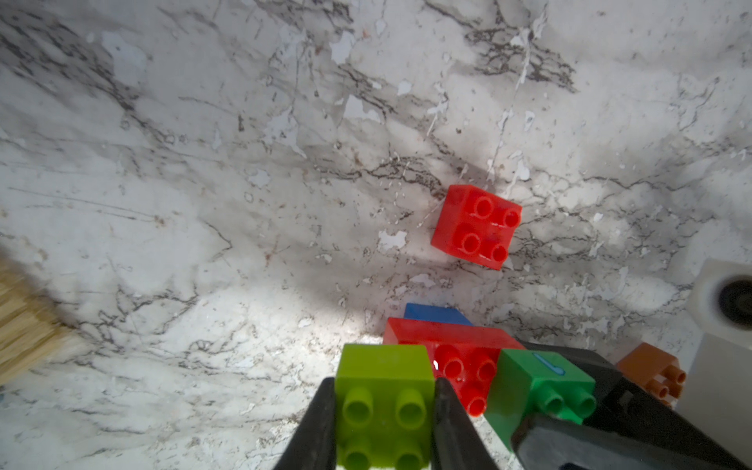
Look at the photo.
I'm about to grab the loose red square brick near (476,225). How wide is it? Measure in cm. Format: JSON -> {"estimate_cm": 3.6}
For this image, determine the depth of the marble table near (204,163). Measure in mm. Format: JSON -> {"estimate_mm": 113}
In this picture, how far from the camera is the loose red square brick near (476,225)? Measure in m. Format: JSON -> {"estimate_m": 0.124}
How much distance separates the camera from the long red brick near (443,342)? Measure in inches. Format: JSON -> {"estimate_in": 4.3}
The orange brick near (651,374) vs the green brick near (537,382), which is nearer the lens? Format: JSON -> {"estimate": "green brick"}
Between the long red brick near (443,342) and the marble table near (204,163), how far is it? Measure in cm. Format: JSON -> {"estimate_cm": 12.3}
